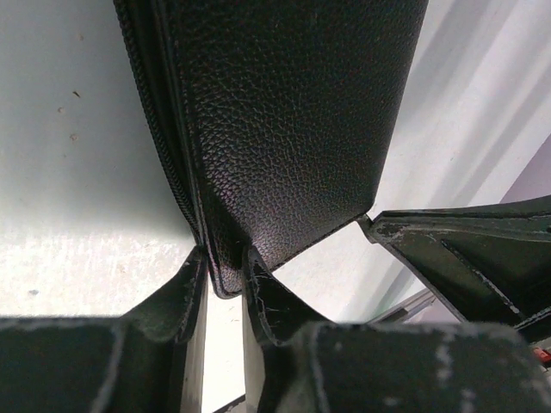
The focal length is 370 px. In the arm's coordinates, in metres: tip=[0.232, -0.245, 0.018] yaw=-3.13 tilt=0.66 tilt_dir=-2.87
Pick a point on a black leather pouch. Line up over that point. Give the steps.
Black leather pouch: pixel (271, 77)
Where the gripper would land: (205, 233)
Gap right in the picture ≈ 0.015 m
Gap up in the picture ≈ 0.070 m
Picture right, in the arm's axes = (cos(yaw), sin(yaw)) = (cos(-3.13), sin(-3.13)) = (-1.000, -0.012)
Picture up, in the arm's axes = (-sin(yaw), cos(yaw)) = (0.012, -1.000)
Move = gap right · picture right + gap up · picture up = 0.015 · (-1.000, -0.012) + 0.070 · (0.012, -1.000) = (-0.014, -0.070) m
New position = tip + move = (0.232, -0.245) + (-0.014, -0.070) = (0.218, -0.315) m
Distance to move = √((-0.014)² + (-0.070)²) = 0.071 m
Lined up before moving (within 0.02 m)? 0.071 ≥ 0.02, so no
